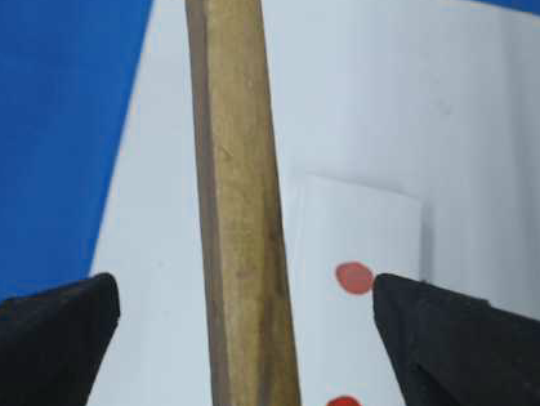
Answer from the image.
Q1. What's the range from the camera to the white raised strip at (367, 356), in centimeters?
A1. 35.2cm.

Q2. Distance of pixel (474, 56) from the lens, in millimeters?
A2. 472mm.

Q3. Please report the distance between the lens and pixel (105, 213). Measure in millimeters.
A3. 382mm.

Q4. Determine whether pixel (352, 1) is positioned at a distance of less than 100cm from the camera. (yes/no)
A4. Yes.

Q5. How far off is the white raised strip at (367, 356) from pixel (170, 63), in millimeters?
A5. 181mm.

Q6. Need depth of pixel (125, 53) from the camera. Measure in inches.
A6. 17.0in.

